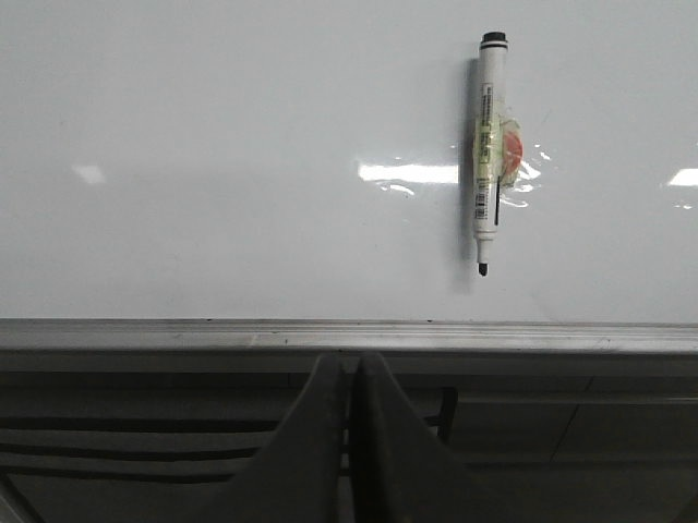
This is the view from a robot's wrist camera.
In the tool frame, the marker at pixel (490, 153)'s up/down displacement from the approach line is 1.2 cm up.
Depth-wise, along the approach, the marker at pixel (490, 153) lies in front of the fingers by 20.1 cm.
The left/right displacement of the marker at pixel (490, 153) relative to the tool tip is 8.2 cm to the right.
